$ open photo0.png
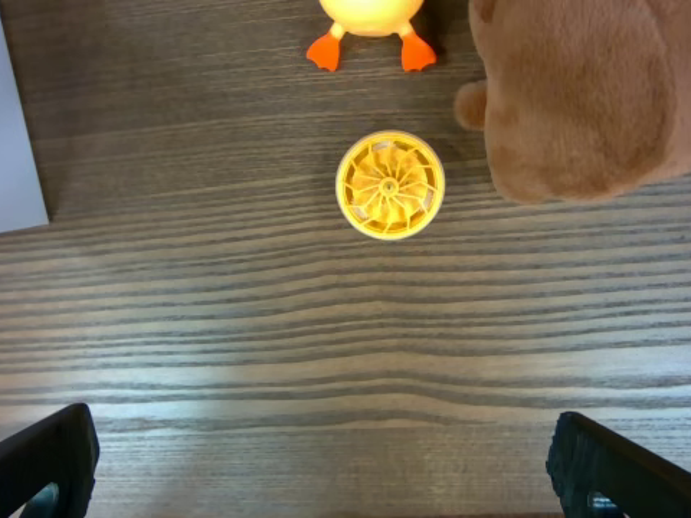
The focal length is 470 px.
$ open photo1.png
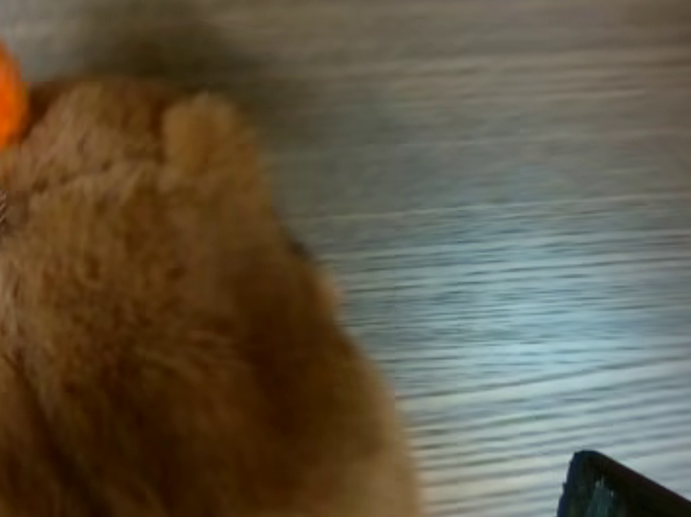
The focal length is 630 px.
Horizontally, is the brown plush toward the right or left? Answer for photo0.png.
right
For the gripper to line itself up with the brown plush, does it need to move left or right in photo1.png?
left
